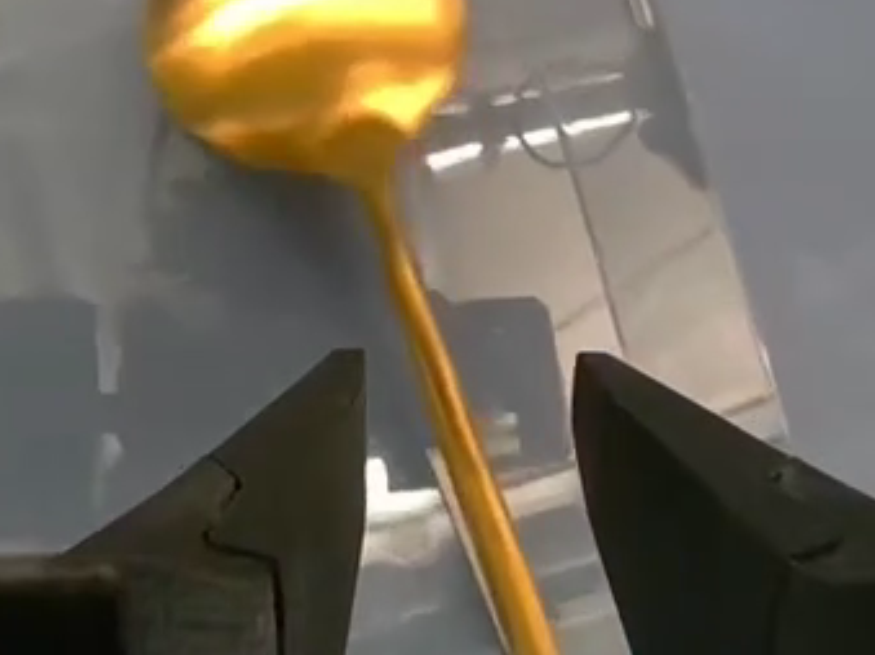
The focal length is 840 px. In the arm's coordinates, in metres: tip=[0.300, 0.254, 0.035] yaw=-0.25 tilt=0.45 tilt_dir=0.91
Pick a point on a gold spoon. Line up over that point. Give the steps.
Gold spoon: pixel (305, 21)
Going straight down, the gripper lands at: (432, 368)
Gap right in the image ≈ -0.021 m
Gap up in the image ≈ 0.051 m
Image right, in the arm's axes = (cos(yaw), sin(yaw)) = (cos(-0.25), sin(-0.25)) = (0.969, -0.247)
Image up, in the arm's axes = (-sin(yaw), cos(yaw)) = (0.247, 0.969)
Move = gap right × image right + gap up × image up = -0.021 × (0.969, -0.247) + 0.051 × (0.247, 0.969) = (-0.008, 0.055) m
Goal = tip + move = (0.300, 0.254) + (-0.008, 0.055) = (0.292, 0.309) m
Length of the move = √((-0.008)² + 0.055²) = 0.056 m
Lined up to begin with (within 0.02 m)? 0.056 ≥ 0.02, so no
